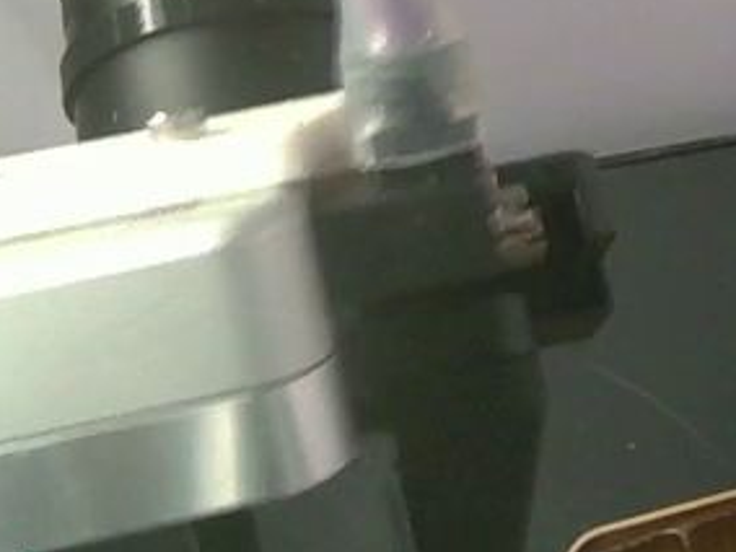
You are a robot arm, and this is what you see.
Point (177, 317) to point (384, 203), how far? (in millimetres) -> Roughly 19 millimetres.
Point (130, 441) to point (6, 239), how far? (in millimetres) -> Roughly 19 millimetres.
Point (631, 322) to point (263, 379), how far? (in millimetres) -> Roughly 503 millimetres.
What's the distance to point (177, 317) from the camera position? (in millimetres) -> About 90 millimetres.
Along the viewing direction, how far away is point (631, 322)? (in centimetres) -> Somewhere near 57.5 centimetres.
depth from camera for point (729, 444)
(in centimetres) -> I'd estimate 50.3 centimetres.
